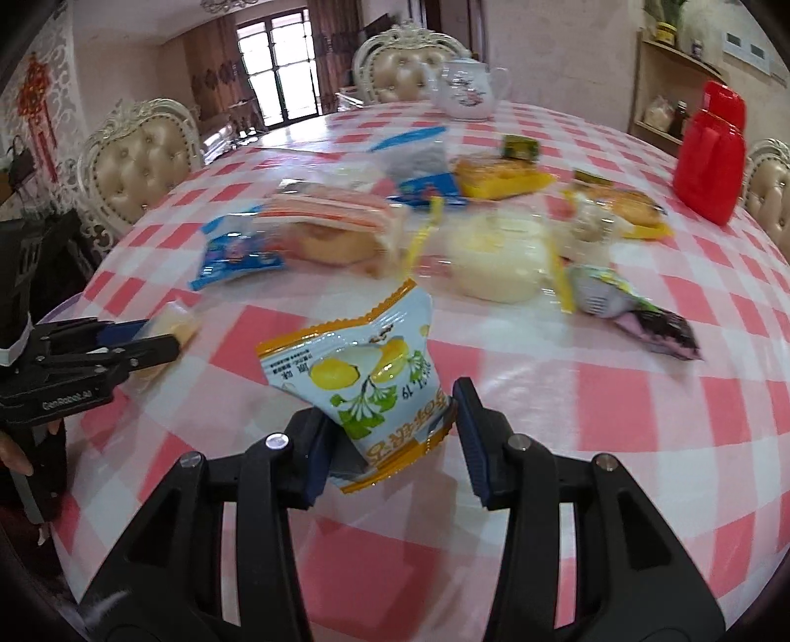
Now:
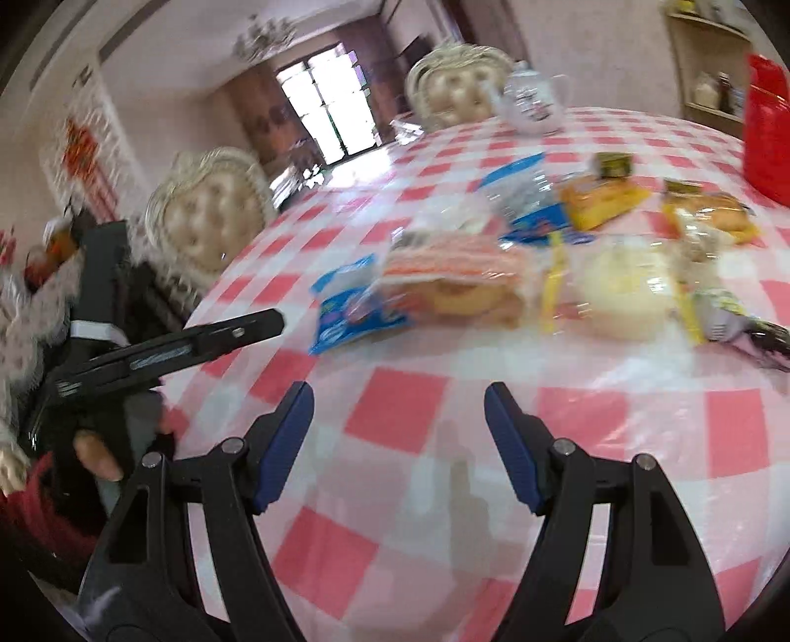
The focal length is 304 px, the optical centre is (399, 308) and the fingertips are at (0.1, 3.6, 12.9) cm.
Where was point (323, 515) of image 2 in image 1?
[183, 439]
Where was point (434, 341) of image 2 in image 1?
[303, 285]
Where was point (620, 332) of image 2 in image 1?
[484, 291]
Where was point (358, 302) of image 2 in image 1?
[237, 241]
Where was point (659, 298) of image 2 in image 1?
[529, 262]
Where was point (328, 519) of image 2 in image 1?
[187, 443]
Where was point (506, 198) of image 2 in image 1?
[398, 163]
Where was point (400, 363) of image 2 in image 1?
[268, 302]
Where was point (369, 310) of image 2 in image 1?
[246, 250]
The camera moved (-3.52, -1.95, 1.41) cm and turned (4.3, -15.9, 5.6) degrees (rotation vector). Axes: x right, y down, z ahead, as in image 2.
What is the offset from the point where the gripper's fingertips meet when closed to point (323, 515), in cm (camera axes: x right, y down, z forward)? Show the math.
Match in image 1: (183, 439)
Lens distortion: too large to triangulate
Depth: about 14.2 cm
Right of the camera: about -4.4 cm
Down from the camera: about 12.0 cm
From the fingertips = (right, down, depth) - fingertips = (-4.4, 12.0, 14.2) - (0.1, 3.6, 12.9) = (-4.5, 8.4, 1.3) cm
Between the fingers? no
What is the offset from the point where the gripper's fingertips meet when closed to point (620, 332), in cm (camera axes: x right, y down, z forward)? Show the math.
Match in image 1: (484, 291)
Lens distortion: too large to triangulate
Depth: about 14.3 cm
Right of the camera: about 12.9 cm
Down from the camera: about 1.4 cm
From the fingertips = (right, down, depth) - fingertips = (12.9, 1.4, 14.3) - (0.1, 3.6, 12.9) = (12.8, -2.2, 1.4) cm
Between the fingers? no
